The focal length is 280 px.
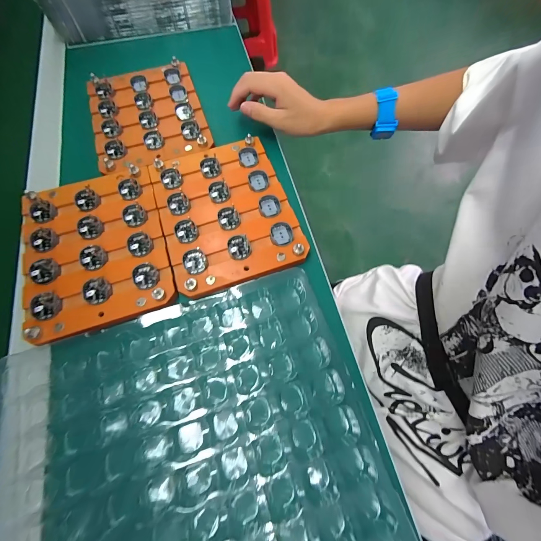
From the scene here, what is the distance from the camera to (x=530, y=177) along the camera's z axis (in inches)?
8.94

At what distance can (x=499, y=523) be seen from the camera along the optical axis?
24.1 cm

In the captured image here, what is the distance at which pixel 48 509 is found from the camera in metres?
0.217

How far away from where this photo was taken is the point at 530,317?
213mm

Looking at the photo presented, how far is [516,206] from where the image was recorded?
9.68 inches

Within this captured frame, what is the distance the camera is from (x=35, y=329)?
0.267 m

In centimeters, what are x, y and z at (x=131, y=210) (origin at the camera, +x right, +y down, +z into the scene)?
(-16.3, -7.0, 32.4)

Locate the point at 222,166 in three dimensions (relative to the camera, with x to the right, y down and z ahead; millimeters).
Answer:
(-61, -133, 354)

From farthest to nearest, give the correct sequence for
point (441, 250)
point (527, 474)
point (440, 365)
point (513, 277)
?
point (441, 250), point (440, 365), point (527, 474), point (513, 277)

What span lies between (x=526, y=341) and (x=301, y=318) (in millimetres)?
184

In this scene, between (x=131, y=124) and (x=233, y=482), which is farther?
(x=131, y=124)

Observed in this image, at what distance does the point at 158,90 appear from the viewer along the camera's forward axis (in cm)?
40.9

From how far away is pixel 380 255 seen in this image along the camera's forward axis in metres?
1.149

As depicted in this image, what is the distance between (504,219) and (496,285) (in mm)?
70

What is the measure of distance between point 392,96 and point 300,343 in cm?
31.6

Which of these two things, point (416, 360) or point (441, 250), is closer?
point (416, 360)

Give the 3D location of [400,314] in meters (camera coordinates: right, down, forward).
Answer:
(0.182, 0.062, 0.389)

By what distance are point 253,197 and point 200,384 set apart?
21.3 centimetres

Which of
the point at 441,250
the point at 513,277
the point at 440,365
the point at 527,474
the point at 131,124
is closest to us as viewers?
the point at 513,277

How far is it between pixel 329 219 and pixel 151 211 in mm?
956

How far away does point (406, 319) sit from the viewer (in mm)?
384

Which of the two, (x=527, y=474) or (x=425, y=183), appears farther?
(x=425, y=183)

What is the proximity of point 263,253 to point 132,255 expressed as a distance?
0.144 metres
